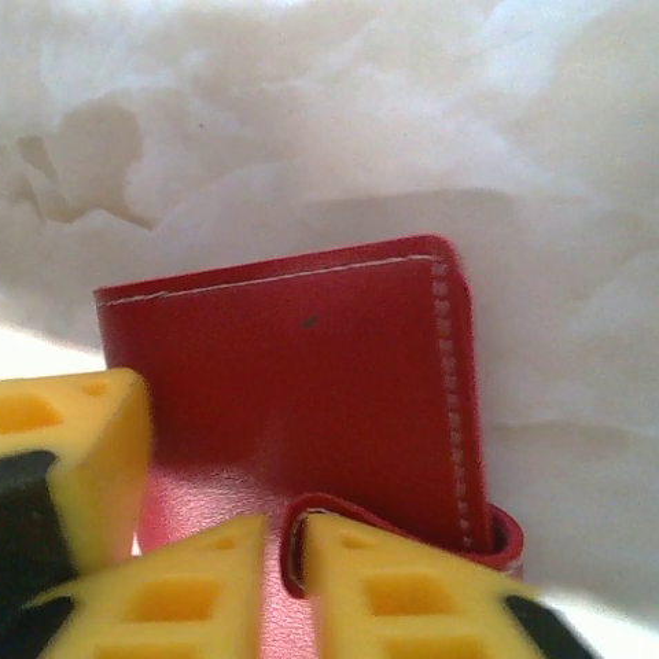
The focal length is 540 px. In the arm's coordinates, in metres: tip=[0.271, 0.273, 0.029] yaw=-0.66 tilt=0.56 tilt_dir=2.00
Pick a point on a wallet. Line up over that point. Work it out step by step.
Wallet: pixel (309, 378)
Going straight down, the gripper lands at: (294, 535)
Offset right in the image ≈ 0.002 m
Offset up in the image ≈ 0.029 m
Image right, in the arm's axes = (cos(yaw), sin(yaw)) = (cos(-0.66), sin(-0.66)) = (0.790, -0.613)
Image up, in the arm's axes = (-sin(yaw), cos(yaw)) = (0.613, 0.790)
Move = offset right × image right + offset up × image up = 0.002 × (0.790, -0.613) + 0.029 × (0.613, 0.790) = (0.019, 0.022) m
New position = tip + move = (0.271, 0.273) + (0.019, 0.022) = (0.290, 0.295) m
Length of the move = √(0.019² + 0.022²) = 0.029 m
Lined up to begin with (within 0.02 m)? 0.029 ≥ 0.02, so no
